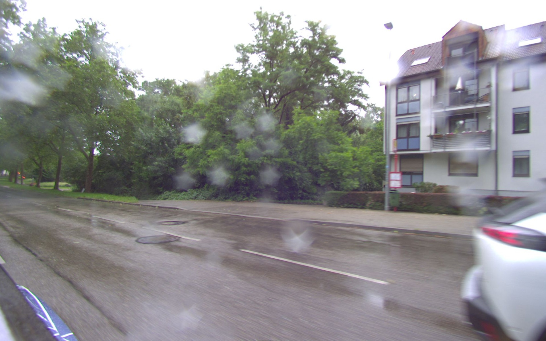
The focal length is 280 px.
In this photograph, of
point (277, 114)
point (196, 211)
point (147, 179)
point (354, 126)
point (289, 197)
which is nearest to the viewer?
point (196, 211)

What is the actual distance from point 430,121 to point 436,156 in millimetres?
2559

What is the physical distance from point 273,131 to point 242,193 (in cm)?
468

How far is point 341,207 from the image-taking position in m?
15.1

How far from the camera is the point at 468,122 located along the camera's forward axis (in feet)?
65.7

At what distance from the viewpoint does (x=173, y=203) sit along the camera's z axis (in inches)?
752

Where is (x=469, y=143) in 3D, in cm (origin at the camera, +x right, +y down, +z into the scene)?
(1302, -161, 1840)

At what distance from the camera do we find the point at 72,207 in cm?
1717

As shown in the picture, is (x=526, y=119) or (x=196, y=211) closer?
(x=196, y=211)

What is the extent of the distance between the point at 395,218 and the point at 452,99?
1393 centimetres

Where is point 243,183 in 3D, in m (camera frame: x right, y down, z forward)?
(-1.76, 0.98, 19.78)

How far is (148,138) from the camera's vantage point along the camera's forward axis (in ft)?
90.0

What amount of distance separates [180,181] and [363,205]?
721 inches

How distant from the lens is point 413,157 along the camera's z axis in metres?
22.0

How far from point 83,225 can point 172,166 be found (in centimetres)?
1698

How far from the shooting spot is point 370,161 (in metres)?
16.5

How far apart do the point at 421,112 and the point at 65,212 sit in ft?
75.2

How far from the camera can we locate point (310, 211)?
45.9 feet

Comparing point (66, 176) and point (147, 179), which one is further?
point (66, 176)

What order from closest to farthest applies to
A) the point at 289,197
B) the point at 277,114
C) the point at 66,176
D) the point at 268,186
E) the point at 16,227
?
the point at 16,227
the point at 268,186
the point at 289,197
the point at 277,114
the point at 66,176

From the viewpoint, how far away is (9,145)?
41652mm

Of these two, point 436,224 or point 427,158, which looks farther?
point 427,158

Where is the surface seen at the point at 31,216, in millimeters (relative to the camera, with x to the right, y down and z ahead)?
(-9998, 1933, 11958)
